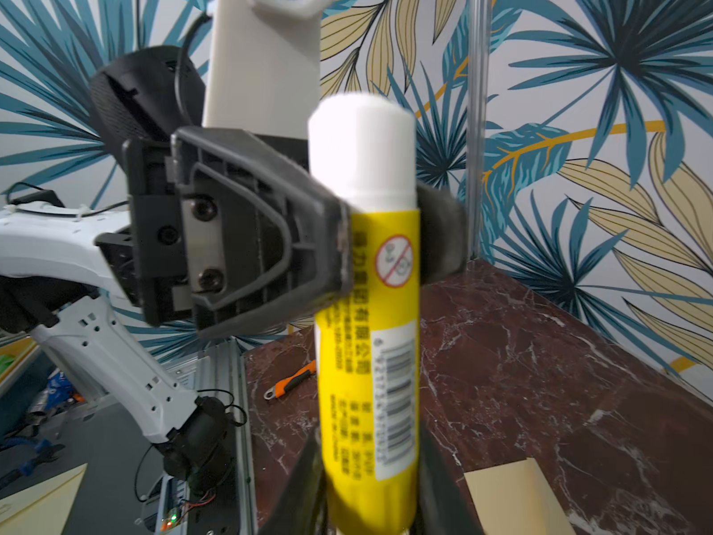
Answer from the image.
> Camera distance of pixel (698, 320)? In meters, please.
0.470 meters
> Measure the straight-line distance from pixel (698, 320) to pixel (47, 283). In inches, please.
35.5 inches
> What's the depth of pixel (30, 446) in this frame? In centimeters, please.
60.4 centimeters
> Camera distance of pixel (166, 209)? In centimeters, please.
10.6 centimeters
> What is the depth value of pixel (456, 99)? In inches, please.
28.8 inches
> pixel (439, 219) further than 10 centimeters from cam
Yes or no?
No
